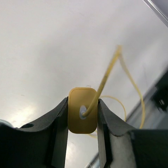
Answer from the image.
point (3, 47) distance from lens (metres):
0.422
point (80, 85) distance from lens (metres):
0.444
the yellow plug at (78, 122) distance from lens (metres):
0.084
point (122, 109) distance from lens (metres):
0.456
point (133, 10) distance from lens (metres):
0.546
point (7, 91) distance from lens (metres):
0.400
